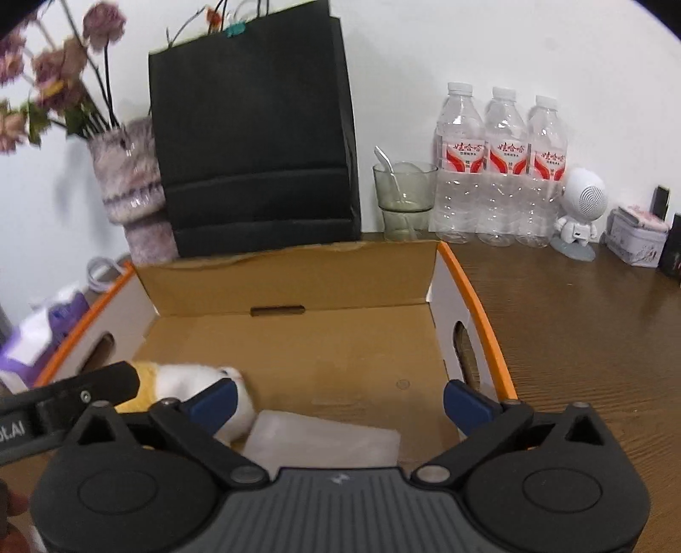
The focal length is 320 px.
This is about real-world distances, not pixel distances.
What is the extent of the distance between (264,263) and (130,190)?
10.60 inches

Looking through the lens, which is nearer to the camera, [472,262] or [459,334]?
[459,334]

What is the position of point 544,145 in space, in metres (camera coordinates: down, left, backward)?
(-0.216, -0.271, -0.319)

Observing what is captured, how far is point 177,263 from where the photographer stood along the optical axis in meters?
0.302

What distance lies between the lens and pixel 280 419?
0.177 metres

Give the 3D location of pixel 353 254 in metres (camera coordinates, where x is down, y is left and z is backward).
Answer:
(-0.048, -0.010, -0.287)

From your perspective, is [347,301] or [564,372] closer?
[564,372]

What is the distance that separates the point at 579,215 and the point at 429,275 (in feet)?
0.957

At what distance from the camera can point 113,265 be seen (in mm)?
463

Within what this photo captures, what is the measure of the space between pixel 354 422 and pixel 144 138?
45.5 cm

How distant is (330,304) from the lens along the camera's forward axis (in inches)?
12.75

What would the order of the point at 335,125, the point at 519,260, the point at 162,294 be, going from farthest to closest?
1. the point at 519,260
2. the point at 162,294
3. the point at 335,125

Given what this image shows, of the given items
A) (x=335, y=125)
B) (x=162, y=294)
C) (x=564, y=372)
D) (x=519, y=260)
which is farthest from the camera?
(x=519, y=260)

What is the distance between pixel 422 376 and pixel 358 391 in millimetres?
54

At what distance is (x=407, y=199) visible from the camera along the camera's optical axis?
0.384 metres

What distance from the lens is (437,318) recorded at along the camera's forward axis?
28.5 cm

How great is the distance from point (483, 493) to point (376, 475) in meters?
0.021

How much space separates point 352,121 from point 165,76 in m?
0.258

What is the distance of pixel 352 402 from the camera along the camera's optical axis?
0.233m

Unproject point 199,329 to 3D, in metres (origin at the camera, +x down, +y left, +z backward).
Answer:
(0.025, 0.155, -0.318)

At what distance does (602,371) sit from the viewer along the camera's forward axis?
21.9 centimetres

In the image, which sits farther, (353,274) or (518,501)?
(353,274)

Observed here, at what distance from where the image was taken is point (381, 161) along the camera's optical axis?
42.1cm
